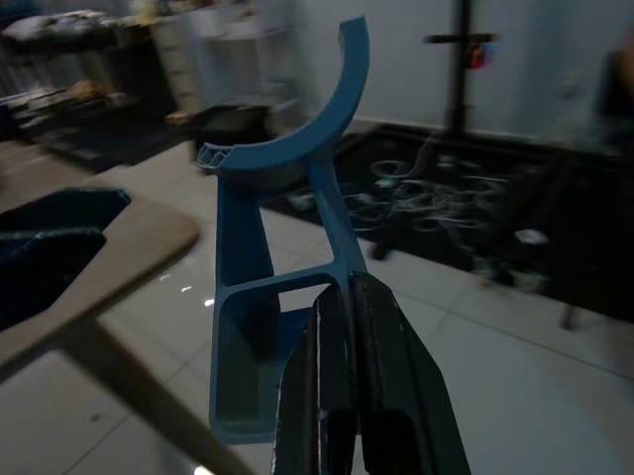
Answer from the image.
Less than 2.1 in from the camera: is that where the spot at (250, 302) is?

no

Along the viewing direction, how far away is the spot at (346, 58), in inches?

5.0 in

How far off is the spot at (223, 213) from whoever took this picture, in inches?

5.2 in

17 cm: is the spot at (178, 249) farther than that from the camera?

yes

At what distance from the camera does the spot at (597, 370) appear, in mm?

866 mm

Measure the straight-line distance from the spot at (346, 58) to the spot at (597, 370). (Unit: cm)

101.8 cm

